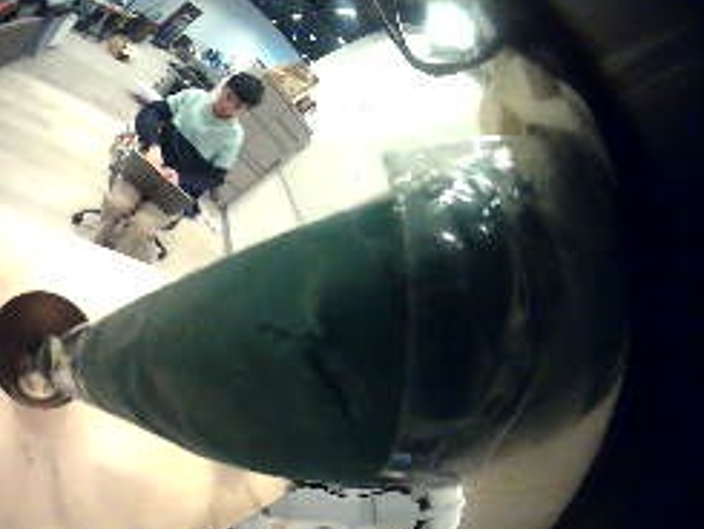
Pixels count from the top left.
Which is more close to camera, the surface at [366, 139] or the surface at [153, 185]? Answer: surface at [153, 185]
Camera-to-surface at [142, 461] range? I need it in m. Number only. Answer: 0.16
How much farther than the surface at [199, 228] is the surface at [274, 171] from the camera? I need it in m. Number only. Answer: 0.37
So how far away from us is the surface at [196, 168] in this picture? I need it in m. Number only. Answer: 0.88
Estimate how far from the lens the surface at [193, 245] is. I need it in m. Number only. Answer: 1.46
